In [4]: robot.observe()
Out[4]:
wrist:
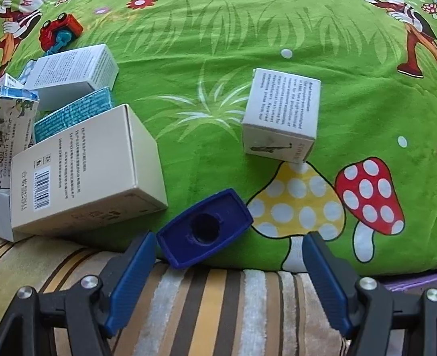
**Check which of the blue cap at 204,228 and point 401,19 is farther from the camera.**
Point 401,19.

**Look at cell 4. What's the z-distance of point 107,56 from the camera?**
17 cm.

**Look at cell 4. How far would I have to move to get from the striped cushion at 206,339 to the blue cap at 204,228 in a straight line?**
6 cm.

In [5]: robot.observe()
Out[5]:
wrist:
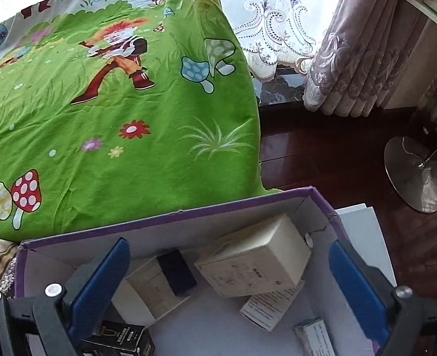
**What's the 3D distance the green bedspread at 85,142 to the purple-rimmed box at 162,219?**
14 cm.

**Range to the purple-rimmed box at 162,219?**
20 cm.

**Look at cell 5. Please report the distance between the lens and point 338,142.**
99 cm.

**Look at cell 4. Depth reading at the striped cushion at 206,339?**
9 cm.

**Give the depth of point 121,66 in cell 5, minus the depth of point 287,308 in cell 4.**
21 cm.

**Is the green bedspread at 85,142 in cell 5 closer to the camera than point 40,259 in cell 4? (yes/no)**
No.

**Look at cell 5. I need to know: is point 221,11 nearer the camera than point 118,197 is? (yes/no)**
No.

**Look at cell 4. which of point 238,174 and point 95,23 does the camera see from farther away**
Point 95,23.

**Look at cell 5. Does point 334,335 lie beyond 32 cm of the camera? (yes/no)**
No.

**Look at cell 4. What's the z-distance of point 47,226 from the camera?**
12 cm.

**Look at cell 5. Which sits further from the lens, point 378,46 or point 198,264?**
Point 378,46.

